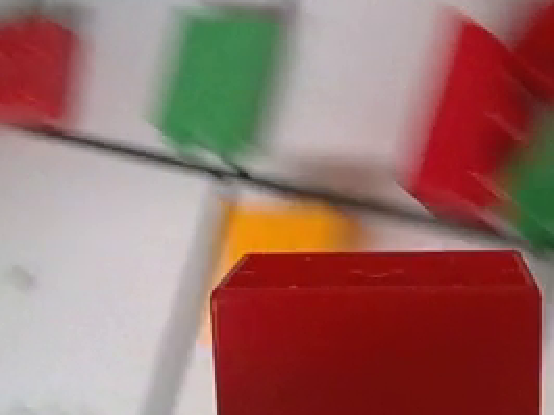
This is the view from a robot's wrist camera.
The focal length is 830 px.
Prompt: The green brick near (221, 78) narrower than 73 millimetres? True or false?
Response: true

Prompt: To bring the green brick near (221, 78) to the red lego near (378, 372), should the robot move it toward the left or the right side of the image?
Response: right

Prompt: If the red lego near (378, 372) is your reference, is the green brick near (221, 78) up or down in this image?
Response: up

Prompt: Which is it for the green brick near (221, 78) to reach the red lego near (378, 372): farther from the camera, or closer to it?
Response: closer

